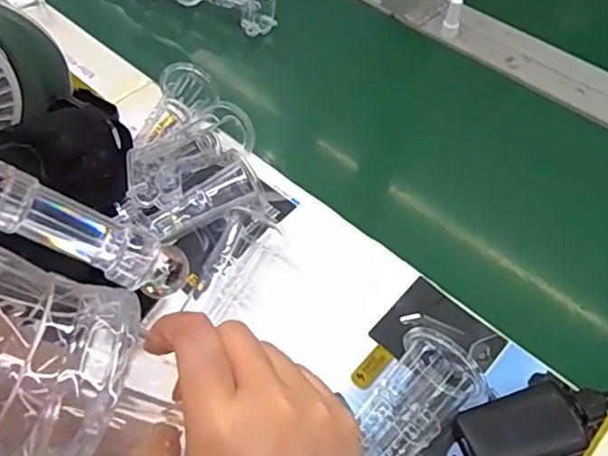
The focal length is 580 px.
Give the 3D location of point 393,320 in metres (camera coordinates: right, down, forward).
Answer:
(0.078, 0.081, 0.512)

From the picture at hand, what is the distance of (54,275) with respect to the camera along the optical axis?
210 mm

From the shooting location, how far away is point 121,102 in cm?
66.8

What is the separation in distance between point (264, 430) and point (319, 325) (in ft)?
0.985

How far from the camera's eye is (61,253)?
0.670 feet

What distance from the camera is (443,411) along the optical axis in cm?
43.8

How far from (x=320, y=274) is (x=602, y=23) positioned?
76.1 cm

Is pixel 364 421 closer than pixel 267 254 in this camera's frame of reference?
Yes

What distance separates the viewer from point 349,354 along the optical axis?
1.623 feet

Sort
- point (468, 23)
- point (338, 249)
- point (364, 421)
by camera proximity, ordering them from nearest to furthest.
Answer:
point (364, 421) < point (338, 249) < point (468, 23)

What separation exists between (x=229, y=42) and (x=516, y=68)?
36.6 centimetres

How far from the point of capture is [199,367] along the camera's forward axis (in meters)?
0.216

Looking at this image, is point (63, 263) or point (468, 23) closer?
point (63, 263)

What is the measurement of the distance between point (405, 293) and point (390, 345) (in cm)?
5.2

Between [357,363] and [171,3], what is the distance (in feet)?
1.900

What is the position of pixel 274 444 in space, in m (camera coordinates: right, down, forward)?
(-0.011, 0.079, 0.213)

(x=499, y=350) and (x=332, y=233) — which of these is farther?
(x=332, y=233)

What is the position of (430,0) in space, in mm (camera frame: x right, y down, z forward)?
(169, -304, 786)

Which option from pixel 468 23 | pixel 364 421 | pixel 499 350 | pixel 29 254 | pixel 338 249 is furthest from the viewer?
pixel 468 23

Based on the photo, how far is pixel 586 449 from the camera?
0.455m

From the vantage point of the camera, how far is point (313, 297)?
1.728 ft

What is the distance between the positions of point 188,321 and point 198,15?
67.5 centimetres

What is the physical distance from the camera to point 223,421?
20.7cm
